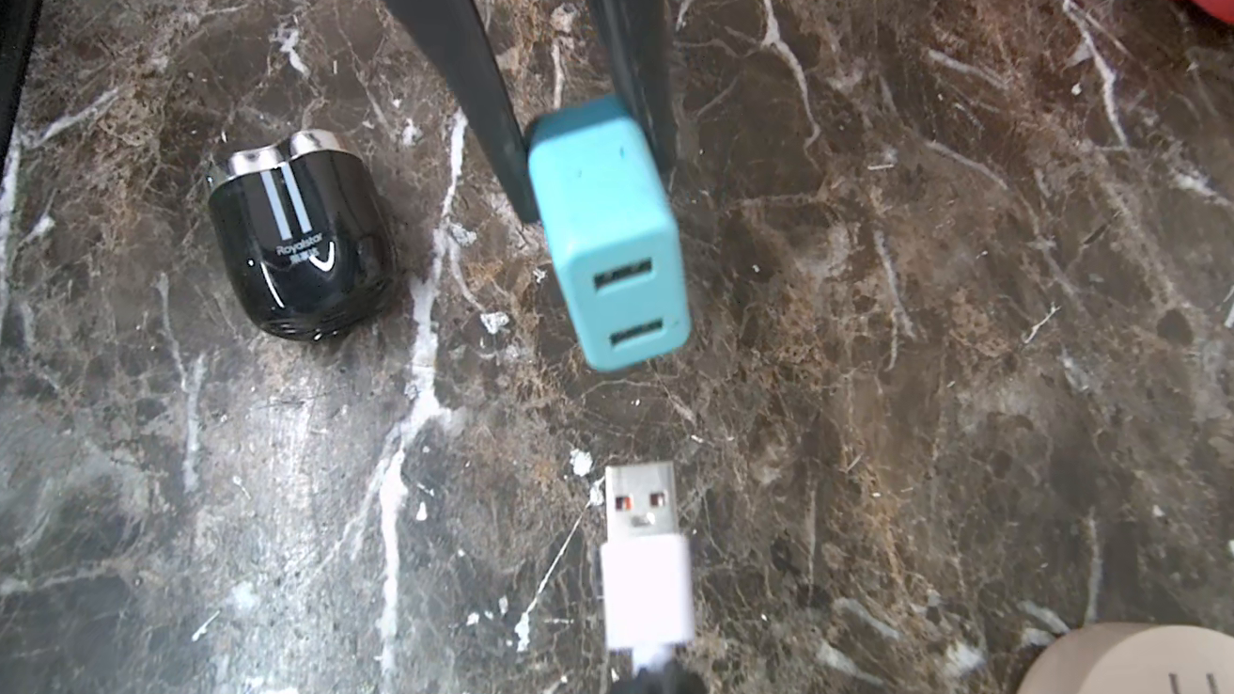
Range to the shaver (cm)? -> 22.3 centimeters
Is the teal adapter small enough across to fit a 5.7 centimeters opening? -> Yes
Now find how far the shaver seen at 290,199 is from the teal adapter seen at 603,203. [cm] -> 15.6 centimeters
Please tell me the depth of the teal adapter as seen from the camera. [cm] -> 12.5 centimeters
